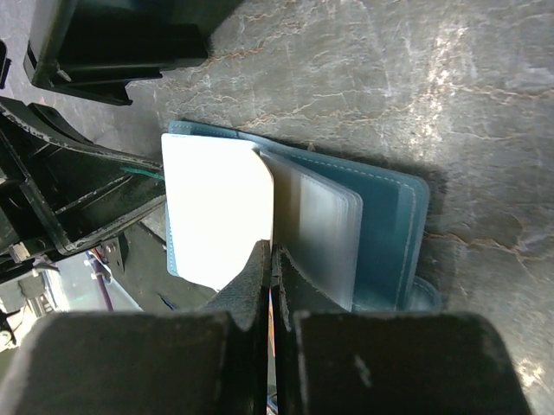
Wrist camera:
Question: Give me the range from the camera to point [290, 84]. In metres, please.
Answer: ~0.145 m

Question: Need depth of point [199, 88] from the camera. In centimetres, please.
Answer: ~18.8 cm

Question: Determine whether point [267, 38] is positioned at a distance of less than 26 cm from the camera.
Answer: yes

